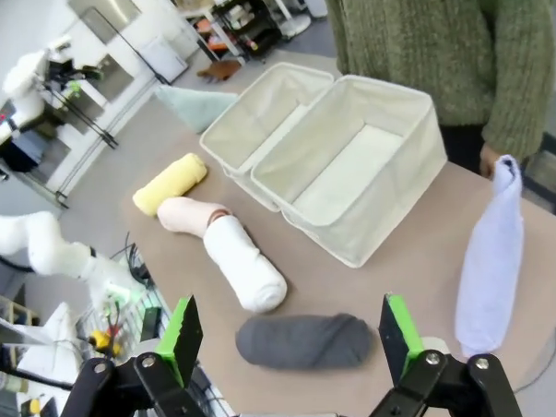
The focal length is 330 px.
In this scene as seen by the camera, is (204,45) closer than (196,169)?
No

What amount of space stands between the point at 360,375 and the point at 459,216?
301mm

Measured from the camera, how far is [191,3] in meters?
2.809

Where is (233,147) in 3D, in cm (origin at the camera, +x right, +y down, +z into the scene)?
(-10.8, -15.0, 80.6)

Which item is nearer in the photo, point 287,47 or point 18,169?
point 287,47

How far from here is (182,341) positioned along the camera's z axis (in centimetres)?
11.2

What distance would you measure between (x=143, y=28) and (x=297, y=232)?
13.388ft

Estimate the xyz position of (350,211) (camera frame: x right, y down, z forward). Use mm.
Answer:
(100, 4, 455)

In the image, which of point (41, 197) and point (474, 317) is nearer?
point (474, 317)

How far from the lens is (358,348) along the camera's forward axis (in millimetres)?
429

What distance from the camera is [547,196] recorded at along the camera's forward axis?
1153 millimetres

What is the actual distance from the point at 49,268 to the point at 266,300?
26.12 inches

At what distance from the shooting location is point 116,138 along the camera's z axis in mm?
3949

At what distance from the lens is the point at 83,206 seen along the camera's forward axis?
3469 millimetres

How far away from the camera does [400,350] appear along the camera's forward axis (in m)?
0.107

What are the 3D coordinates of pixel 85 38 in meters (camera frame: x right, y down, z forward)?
(-2.327, -2.056, 3.206)

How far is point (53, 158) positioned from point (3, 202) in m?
0.903

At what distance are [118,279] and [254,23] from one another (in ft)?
8.803

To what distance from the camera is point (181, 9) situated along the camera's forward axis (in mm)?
3024

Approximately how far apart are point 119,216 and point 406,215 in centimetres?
284.7

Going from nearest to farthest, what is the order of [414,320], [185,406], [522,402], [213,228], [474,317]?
[185,406], [474,317], [414,320], [213,228], [522,402]

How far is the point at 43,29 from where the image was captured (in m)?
2.854

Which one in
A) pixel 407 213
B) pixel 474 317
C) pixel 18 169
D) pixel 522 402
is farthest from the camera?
pixel 18 169
